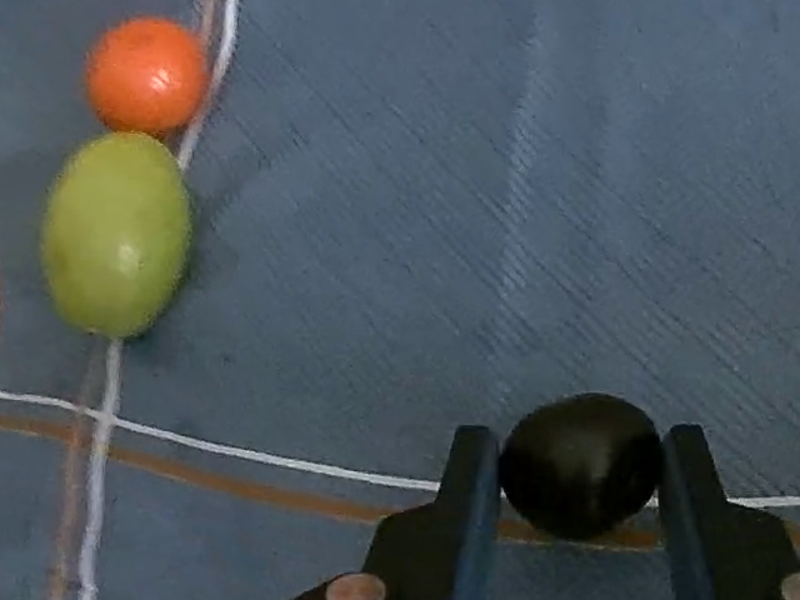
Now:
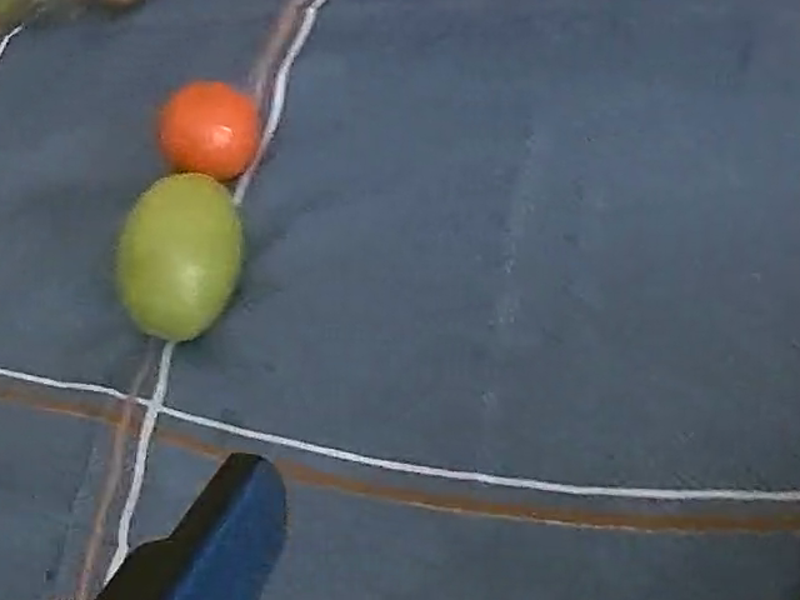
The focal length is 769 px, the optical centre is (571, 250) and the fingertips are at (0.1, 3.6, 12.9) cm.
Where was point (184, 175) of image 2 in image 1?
[116, 136]
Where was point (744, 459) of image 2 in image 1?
out of view
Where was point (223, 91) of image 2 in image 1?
[161, 29]
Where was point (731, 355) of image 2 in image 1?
out of view
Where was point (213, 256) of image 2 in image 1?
[151, 231]
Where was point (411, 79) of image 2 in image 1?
out of view
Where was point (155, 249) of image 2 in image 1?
[84, 230]
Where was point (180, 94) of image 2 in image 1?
[114, 38]
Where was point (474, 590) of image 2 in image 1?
out of view
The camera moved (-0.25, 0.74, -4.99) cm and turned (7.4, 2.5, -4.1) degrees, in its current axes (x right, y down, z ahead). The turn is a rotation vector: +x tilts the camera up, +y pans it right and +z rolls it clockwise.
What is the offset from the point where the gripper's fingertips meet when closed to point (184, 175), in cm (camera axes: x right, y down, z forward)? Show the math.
In image 1: (116, 136)
Lens distortion: too large to triangulate
Estimated depth ≈ 21.5 cm
Right of the camera ≈ -11.9 cm
Down from the camera ≈ -2.3 cm
Offset = (right, down, depth) − fingertips = (-11.9, -2.3, 21.5) − (0.1, 3.6, 12.9) = (-12.0, -5.9, 8.6) cm
Between the fingers? no
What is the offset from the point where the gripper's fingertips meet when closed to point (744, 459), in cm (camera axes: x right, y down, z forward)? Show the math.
In image 1: out of view, so can't triangulate
Estimated depth ≈ 18.4 cm
Right of the camera ≈ 4.3 cm
Down from the camera ≈ 5.2 cm
Offset = (right, down, depth) − fingertips = (4.3, 5.2, 18.4) − (0.1, 3.6, 12.9) = (4.2, 1.6, 5.5) cm
Between the fingers? no
